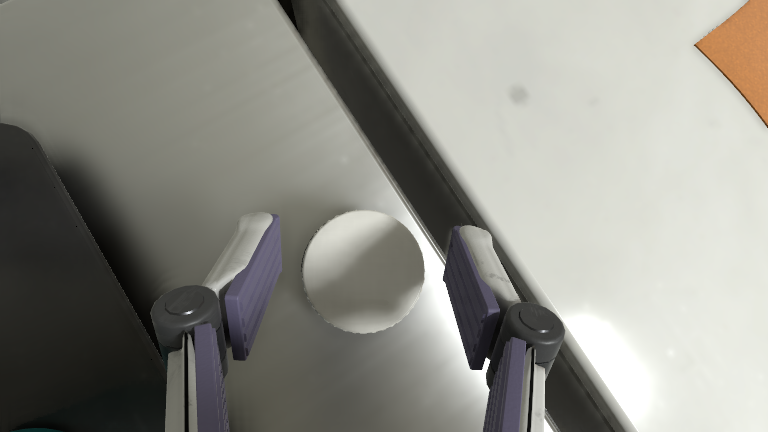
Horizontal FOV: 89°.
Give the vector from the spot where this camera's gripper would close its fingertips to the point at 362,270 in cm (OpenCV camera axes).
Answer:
(-0.2, 0.5, 2.5)

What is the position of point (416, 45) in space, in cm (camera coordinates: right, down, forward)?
(2.0, -10.6, 24.3)

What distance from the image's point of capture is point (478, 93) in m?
0.241

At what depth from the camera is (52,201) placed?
0.624 feet

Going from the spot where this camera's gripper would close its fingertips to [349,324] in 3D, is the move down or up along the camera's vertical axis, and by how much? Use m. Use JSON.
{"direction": "down", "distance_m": 0.027}

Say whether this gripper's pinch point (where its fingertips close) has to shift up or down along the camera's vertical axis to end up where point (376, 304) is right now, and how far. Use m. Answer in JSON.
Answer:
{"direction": "down", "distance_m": 0.019}

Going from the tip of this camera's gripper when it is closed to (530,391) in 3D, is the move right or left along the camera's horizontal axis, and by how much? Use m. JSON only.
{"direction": "right", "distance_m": 0.038}

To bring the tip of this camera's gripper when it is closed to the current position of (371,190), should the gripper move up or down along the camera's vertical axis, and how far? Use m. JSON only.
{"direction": "up", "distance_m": 0.032}

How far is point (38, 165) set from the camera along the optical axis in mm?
192

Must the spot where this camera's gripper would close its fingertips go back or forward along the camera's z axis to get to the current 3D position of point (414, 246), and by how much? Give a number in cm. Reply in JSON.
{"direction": "forward", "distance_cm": 2.8}

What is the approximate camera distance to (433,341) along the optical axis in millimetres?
217

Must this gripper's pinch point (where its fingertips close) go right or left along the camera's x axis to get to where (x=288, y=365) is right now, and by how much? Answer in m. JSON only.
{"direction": "left", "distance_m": 0.045}

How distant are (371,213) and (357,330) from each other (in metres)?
0.048

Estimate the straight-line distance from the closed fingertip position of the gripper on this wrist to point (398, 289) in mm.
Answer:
31

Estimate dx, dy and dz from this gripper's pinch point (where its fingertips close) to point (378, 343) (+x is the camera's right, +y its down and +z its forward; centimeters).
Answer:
(0.4, 5.3, 8.0)

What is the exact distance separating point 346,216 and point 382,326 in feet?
0.156

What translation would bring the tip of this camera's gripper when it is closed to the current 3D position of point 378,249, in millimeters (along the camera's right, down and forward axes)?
(4, -3, 27)

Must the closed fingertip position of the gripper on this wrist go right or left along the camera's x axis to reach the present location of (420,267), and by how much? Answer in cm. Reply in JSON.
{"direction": "right", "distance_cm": 2.2}

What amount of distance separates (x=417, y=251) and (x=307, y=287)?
0.048m

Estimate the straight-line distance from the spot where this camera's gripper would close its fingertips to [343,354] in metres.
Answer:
0.098
